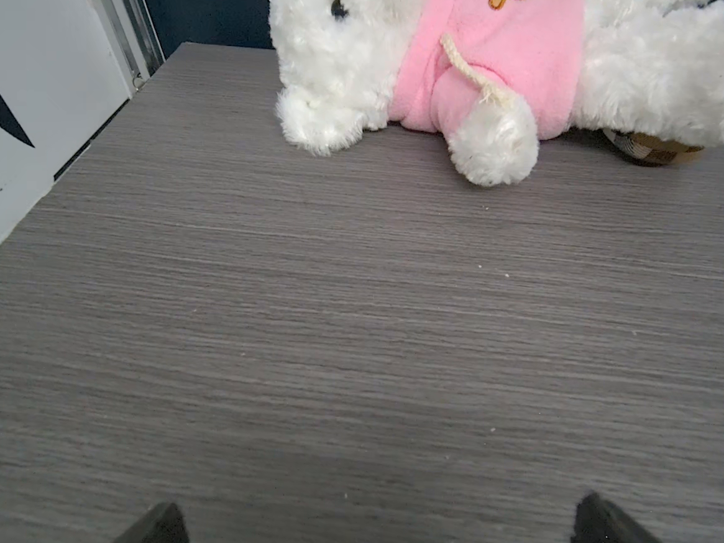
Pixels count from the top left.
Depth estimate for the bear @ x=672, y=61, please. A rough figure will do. 23 cm
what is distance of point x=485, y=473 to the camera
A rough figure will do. 16 cm
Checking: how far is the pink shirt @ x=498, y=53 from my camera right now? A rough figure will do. 25 cm
